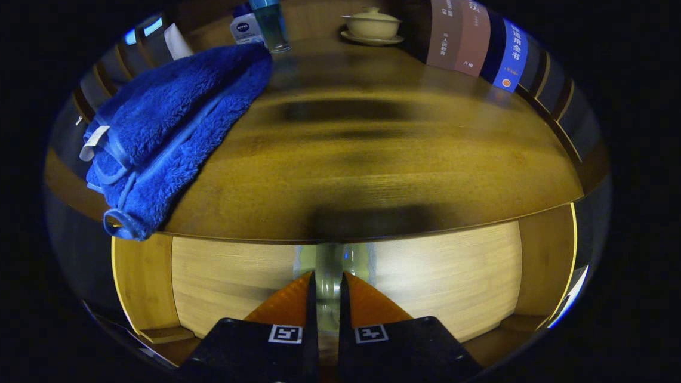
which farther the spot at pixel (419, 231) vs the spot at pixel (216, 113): the spot at pixel (216, 113)
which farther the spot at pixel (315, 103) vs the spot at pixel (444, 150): the spot at pixel (315, 103)
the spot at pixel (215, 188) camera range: 9.5 cm
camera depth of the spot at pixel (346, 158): 9.9 cm
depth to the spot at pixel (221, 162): 10.3 cm
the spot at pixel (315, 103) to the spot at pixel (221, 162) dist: 7.7 cm
